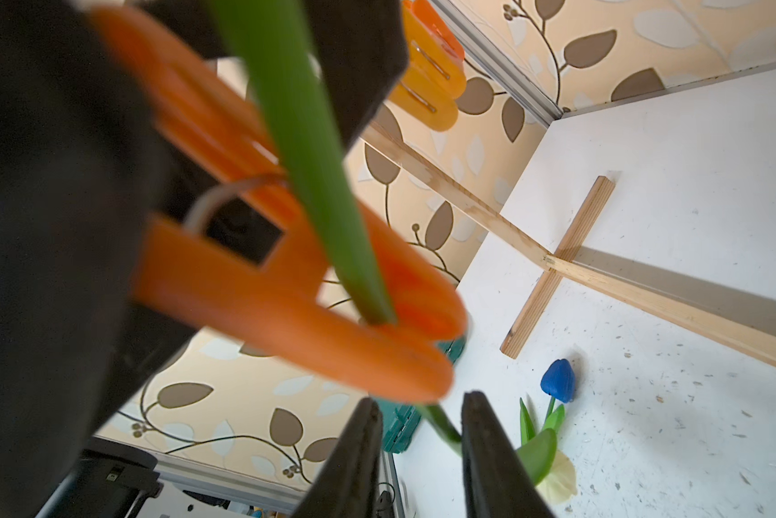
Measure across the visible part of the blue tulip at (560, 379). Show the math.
True span ≈ 3.8 cm
Edges: (553, 396), (569, 363)
Apparent span = √((569 − 553)² + (396 − 363)²) = 37 px
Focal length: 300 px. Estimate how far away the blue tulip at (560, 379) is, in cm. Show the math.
Distance from the camera = focal length × true span / apparent span = 300 × 3.8 / 37 = 30.8 cm
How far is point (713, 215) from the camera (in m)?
0.299
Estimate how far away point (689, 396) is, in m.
0.254
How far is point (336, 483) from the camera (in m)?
0.066
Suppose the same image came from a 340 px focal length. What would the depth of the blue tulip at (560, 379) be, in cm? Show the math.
Distance from the camera = focal length × true span / apparent span = 340 × 3.8 / 37 = 34.9 cm
